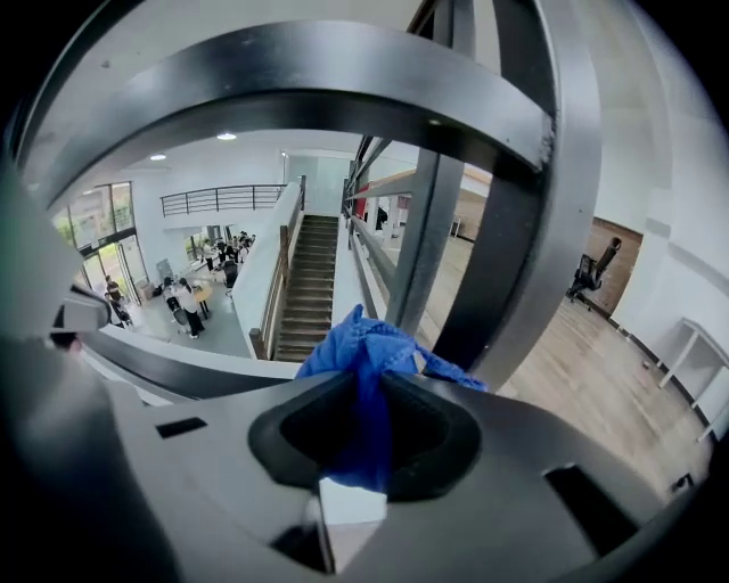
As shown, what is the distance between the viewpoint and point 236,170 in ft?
15.111

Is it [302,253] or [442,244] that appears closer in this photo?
[442,244]

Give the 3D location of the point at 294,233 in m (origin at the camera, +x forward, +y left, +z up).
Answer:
(4.719, 2.119, 1.533)

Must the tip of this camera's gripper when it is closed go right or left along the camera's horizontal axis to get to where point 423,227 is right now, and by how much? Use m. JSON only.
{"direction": "right", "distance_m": 0.081}

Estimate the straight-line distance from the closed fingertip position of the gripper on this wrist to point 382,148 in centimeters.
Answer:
69.6

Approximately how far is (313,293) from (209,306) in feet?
12.997

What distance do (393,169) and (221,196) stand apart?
624.0 centimetres

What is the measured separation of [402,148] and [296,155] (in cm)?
426.4

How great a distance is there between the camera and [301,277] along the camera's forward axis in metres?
4.330

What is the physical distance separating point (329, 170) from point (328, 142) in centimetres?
185.7

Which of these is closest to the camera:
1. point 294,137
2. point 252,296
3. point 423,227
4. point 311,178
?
point 423,227

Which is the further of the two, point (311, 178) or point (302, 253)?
point (311, 178)

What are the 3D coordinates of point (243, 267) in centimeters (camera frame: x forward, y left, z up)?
(232.4, 191.5, 29.5)

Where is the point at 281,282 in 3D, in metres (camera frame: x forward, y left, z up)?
(3.962, 2.077, 0.074)

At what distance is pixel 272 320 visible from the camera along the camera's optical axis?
3443 millimetres

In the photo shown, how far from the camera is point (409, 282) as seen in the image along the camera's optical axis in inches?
9.74

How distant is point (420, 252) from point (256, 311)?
10.646 ft

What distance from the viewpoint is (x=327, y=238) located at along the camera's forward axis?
5074 millimetres

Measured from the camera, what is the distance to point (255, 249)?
2613 millimetres

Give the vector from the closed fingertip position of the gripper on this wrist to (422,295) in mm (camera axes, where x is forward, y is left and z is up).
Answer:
(147, -92, 38)

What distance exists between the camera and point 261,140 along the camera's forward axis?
4.120 m

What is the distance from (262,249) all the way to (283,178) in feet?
16.341

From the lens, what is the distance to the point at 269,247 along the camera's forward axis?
3.155 metres

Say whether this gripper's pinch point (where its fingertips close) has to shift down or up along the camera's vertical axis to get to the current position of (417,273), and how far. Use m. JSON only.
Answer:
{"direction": "up", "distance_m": 0.070}

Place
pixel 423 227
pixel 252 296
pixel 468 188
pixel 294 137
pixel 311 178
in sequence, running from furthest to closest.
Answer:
pixel 311 178
pixel 294 137
pixel 252 296
pixel 468 188
pixel 423 227

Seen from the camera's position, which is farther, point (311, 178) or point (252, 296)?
point (311, 178)

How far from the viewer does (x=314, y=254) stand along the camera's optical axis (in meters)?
4.732
